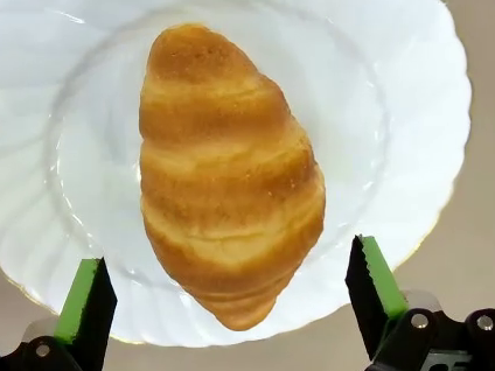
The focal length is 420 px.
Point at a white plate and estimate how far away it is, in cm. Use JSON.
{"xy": [8, 112], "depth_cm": 14.5}
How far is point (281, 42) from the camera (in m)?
0.145
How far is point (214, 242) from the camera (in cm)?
13.4
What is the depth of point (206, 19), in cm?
13.8
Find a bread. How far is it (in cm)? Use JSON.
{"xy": [229, 169], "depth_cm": 13.0}
